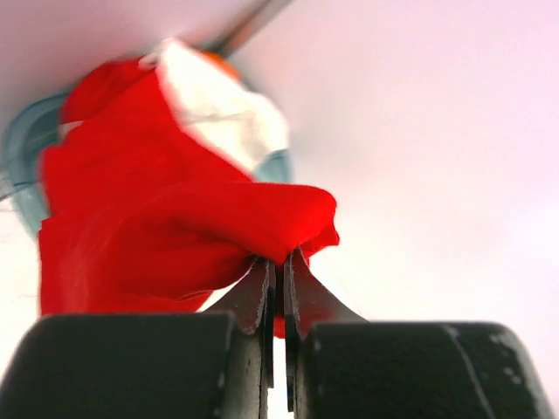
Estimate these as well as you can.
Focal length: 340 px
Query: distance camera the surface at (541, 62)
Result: Roughly 35cm.
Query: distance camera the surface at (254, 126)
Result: Roughly 55cm.
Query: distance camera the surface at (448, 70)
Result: Roughly 40cm.
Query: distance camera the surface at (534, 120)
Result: Roughly 38cm.
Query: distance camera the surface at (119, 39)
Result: Roughly 34cm.
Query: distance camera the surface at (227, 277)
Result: Roughly 14cm.
